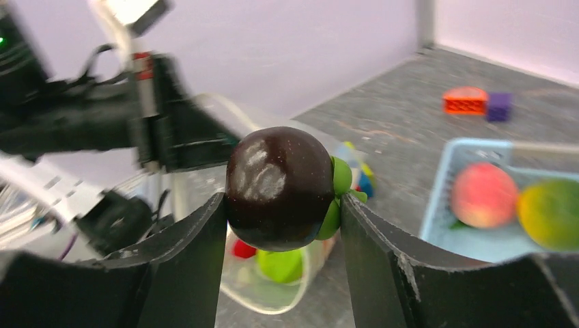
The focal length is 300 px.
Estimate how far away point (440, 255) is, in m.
0.071
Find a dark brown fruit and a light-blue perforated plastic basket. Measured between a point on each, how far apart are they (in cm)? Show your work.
Dark brown fruit: at (280, 174), depth ≈ 12.6 cm
Light-blue perforated plastic basket: at (533, 160), depth ≈ 33.5 cm
Difference across the image ≈ 28.5 cm
Depth difference = 33.5 − 12.6 = 20.9 cm
Straight-line distance = √(difference across the image² + depth difference²) = √(28.5² + 20.9²) = 35.3 cm
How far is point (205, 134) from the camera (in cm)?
26.5
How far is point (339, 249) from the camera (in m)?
0.406
